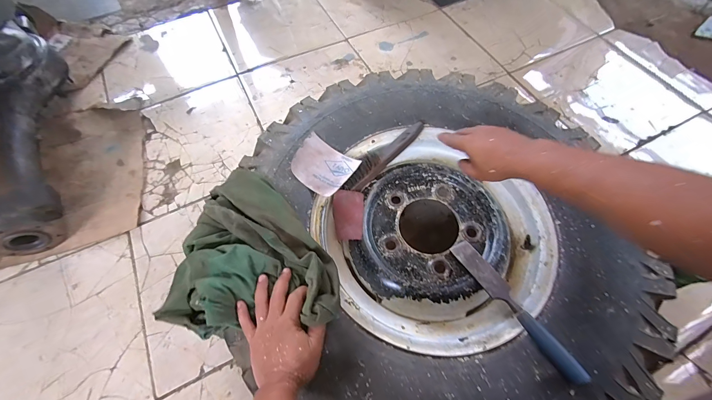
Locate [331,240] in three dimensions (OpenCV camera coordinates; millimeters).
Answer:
(-48, 78, 586)

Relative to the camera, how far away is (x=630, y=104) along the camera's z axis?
93.5 cm

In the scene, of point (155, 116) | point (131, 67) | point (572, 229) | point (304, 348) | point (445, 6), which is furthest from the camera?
point (445, 6)

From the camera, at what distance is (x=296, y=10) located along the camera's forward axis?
1174mm

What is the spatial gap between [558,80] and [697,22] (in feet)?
2.104

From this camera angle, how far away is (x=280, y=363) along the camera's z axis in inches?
15.42

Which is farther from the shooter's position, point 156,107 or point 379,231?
point 156,107

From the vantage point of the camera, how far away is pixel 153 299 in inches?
26.50

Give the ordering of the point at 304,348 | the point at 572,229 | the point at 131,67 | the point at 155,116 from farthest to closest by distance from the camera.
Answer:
1. the point at 131,67
2. the point at 155,116
3. the point at 572,229
4. the point at 304,348

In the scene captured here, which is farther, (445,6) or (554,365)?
(445,6)

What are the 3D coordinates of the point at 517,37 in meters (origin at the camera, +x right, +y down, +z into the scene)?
(0.563, -0.566, 1.056)

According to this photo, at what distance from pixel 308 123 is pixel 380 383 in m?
0.480

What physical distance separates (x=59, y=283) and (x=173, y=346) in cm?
32.2

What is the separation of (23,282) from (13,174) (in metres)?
0.266

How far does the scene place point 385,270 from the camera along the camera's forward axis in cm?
52.7

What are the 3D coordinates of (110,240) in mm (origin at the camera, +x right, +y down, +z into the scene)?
(-604, 99, 745)

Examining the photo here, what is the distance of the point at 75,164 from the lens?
84.1cm

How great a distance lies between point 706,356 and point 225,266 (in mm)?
972

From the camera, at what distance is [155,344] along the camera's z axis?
63.1cm

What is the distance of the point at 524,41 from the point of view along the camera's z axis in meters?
1.056

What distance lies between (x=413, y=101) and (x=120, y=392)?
2.750 ft

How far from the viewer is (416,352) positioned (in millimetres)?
460

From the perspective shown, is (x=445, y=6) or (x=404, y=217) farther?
(x=445, y=6)
